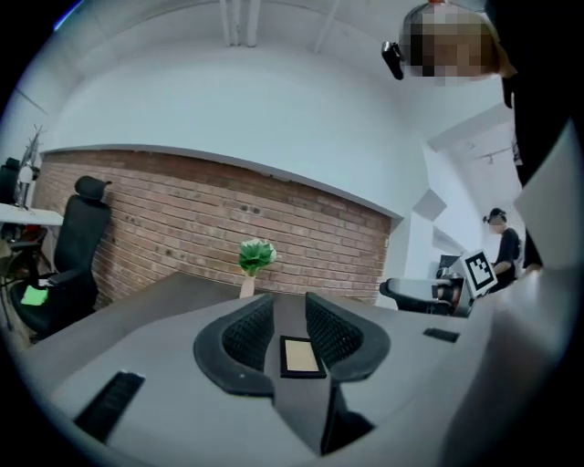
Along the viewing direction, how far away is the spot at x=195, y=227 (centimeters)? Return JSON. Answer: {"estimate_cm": 69.6}
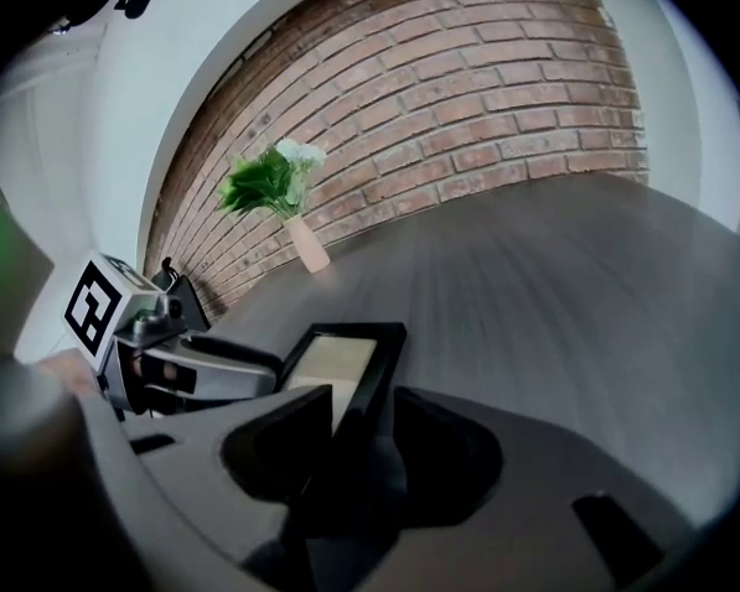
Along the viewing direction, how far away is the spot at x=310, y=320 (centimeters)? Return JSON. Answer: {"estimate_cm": 26.0}
